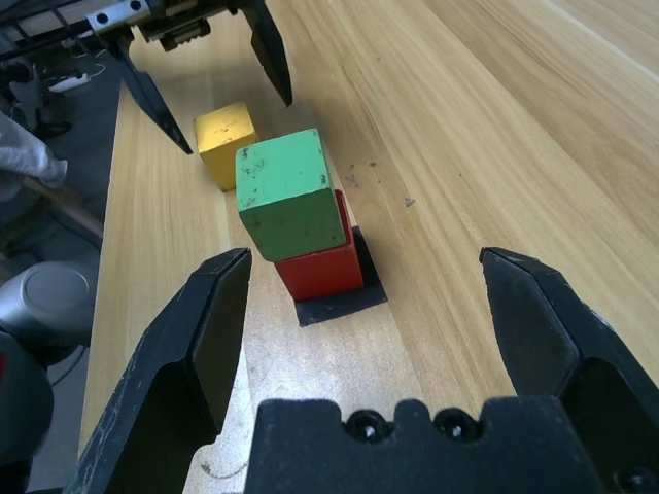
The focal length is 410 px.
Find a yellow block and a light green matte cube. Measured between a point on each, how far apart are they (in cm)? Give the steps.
Yellow block: pixel (222, 131), depth ≈ 27.0 cm
Light green matte cube: pixel (284, 190), depth ≈ 16.9 cm
Difference across the image ≈ 7.5 cm
Depth difference = 27.0 − 16.9 = 10.1 cm
Total distance = √(difference across the image² + depth difference²) = √(7.5² + 10.1²) = 12.6 cm
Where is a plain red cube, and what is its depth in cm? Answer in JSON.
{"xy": [331, 272], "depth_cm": 20.8}
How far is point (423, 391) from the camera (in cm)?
18.3
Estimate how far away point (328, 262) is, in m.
0.203
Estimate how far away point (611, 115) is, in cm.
26.1
